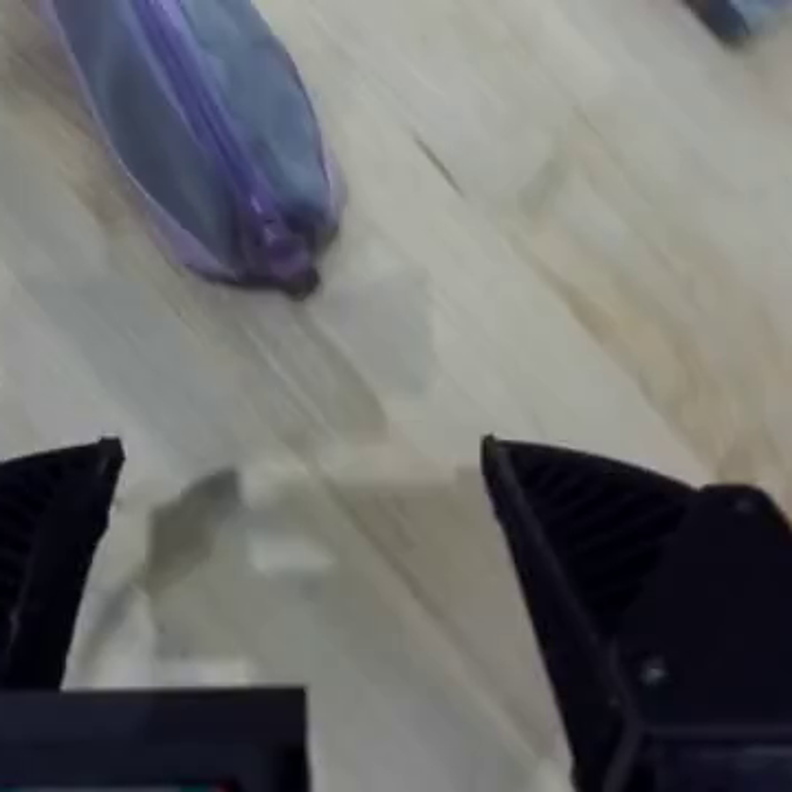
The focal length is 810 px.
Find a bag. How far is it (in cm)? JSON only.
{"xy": [185, 69], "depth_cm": 29.2}
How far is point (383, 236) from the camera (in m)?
0.369
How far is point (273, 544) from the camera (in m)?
0.357
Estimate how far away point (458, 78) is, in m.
0.375
